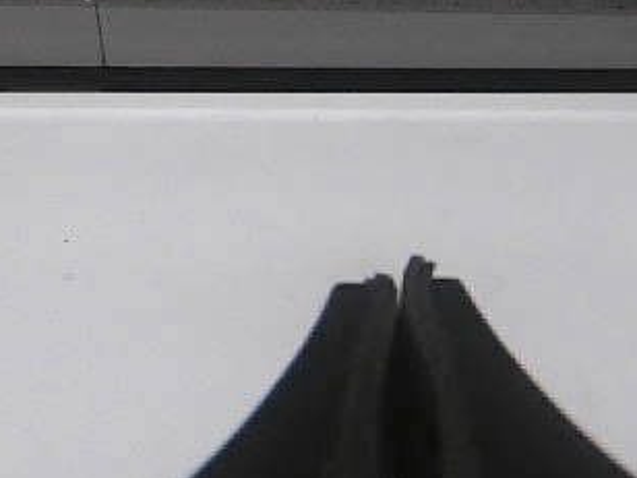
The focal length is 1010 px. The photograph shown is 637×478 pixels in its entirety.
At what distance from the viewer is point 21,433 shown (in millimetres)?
385

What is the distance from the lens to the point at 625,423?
38.9 cm

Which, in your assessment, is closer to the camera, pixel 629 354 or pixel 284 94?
pixel 629 354

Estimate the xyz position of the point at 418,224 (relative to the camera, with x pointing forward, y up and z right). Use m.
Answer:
(0.455, 0.006, 0.045)

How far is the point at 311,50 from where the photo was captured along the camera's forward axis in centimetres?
50.6

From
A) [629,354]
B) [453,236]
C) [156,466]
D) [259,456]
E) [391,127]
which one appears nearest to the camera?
[259,456]

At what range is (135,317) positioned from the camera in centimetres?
41.9

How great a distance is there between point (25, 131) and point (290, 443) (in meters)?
0.43

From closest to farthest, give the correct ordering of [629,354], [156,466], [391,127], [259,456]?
1. [259,456]
2. [156,466]
3. [629,354]
4. [391,127]

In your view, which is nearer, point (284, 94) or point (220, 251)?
point (220, 251)

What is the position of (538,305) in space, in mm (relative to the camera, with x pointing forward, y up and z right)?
(426, -28, 92)

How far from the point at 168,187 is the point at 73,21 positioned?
0.09 metres

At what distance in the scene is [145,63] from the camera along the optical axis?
51.1 cm

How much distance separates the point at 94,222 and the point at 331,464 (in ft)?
1.26

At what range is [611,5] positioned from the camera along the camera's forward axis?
1.534ft

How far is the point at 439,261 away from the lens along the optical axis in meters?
0.44

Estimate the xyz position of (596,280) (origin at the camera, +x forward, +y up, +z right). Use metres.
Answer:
(0.434, -0.018, 0.120)

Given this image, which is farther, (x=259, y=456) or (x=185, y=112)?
(x=185, y=112)

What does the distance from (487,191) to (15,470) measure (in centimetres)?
22.9

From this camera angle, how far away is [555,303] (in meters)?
0.43

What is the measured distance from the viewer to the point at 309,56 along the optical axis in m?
0.51

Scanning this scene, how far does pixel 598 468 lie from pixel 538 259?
37.1cm

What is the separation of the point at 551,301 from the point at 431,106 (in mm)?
129
